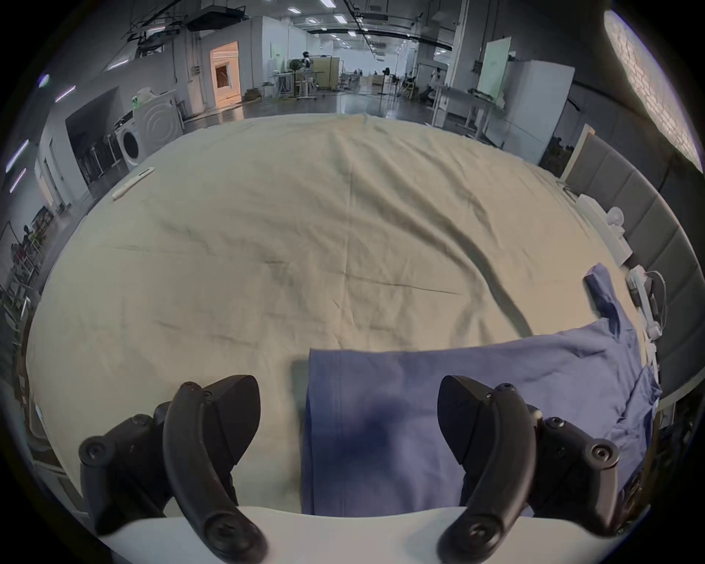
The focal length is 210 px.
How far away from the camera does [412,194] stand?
0.252 metres

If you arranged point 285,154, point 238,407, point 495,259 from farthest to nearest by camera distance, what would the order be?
point 285,154 > point 495,259 > point 238,407

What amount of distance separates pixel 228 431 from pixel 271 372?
0.064m

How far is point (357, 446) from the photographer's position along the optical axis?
0.323ft

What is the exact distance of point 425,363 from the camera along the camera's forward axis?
0.128 m

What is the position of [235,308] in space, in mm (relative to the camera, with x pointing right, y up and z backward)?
(-92, -20, -147)

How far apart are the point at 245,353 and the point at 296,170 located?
0.850 ft

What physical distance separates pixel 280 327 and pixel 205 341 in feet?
0.205

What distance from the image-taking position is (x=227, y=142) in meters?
0.384

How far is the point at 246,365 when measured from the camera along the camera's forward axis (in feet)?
0.405

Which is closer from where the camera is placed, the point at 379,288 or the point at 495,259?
the point at 379,288

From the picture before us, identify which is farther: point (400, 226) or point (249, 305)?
point (400, 226)

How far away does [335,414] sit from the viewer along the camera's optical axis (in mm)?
109

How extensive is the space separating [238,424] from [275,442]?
47 mm

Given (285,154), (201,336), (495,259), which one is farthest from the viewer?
(285,154)

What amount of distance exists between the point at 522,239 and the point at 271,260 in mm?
321

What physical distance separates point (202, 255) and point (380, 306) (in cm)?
17.9

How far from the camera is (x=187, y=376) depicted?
0.112 meters

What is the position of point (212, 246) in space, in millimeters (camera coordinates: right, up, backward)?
(-145, 38, -182)

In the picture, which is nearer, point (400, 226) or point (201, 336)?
point (201, 336)

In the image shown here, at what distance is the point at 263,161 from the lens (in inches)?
11.65

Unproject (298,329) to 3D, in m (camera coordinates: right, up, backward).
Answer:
(-0.038, -0.033, -0.142)

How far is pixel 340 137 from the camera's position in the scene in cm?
38.2
